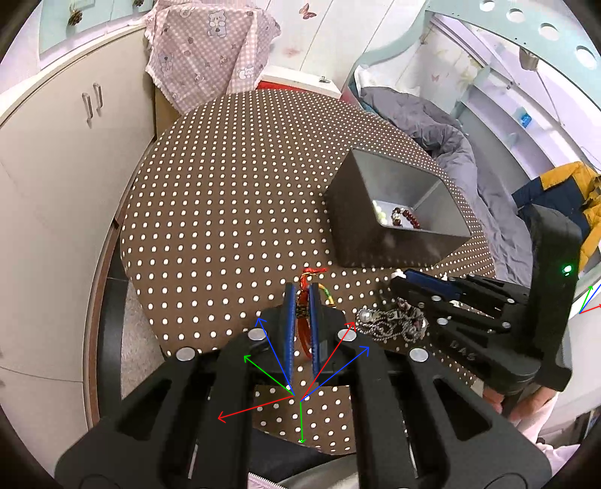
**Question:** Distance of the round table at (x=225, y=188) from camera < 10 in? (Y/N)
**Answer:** Y.

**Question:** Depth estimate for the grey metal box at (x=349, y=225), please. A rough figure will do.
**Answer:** 8 in.

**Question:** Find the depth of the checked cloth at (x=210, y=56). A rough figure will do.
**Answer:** 28 in.

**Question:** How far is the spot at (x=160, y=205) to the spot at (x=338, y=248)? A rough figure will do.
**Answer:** 7 in.

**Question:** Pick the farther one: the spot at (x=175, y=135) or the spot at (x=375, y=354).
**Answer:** The spot at (x=175, y=135).

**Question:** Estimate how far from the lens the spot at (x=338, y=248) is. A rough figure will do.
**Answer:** 8 in.

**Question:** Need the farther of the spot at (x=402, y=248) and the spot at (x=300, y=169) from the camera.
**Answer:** The spot at (x=300, y=169).

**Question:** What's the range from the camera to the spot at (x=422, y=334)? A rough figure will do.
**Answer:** 7 in.

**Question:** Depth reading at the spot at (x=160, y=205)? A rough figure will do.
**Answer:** 7 in.

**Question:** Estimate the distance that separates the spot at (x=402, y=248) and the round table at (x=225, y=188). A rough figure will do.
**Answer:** 7 in.

